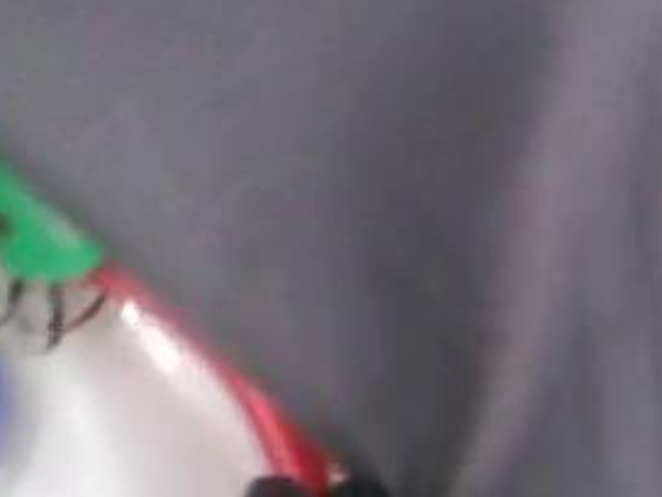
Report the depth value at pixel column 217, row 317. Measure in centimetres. 13.8 cm
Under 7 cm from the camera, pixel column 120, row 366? No
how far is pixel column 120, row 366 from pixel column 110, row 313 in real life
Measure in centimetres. 0.7 cm
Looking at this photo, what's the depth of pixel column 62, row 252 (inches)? 5.4 in
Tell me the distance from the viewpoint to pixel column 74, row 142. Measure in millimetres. 133 mm
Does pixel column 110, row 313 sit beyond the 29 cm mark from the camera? No
